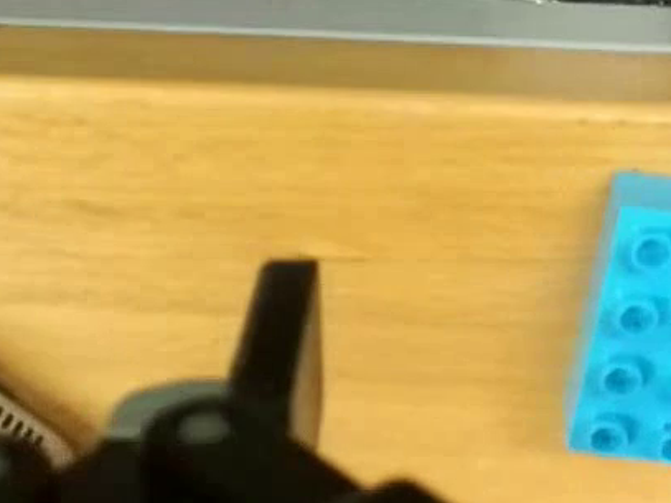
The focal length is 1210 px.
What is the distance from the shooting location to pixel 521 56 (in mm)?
281

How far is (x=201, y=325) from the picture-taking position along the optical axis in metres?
0.294

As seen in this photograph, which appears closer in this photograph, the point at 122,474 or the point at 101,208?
the point at 122,474

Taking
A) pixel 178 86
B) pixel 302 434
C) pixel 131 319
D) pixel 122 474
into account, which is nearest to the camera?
pixel 122 474

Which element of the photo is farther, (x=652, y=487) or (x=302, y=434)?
(x=652, y=487)

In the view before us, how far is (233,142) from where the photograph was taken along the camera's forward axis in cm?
26.9

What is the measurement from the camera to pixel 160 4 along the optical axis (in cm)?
31.5

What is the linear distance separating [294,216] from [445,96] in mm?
45

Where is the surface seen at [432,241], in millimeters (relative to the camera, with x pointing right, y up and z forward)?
(22, 2, 275)

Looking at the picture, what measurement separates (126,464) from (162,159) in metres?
0.162

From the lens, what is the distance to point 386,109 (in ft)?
0.854

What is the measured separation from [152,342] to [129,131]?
56 millimetres

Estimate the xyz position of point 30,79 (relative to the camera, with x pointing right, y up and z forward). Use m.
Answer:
(-0.066, 0.037, 0.270)

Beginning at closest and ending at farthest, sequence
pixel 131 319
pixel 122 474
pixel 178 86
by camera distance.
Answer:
pixel 122 474 < pixel 178 86 < pixel 131 319

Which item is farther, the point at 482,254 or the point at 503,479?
the point at 503,479

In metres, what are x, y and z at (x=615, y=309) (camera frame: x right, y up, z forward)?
(0.059, -0.012, 0.251)

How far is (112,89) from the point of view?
0.267 metres

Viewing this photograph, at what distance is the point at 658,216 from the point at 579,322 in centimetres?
4.5

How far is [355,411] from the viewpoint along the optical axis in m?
0.302

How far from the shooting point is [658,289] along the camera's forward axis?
25.0 cm

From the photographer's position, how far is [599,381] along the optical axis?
0.259 meters

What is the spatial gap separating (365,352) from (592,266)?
59 millimetres

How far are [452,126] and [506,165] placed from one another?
0.59 inches
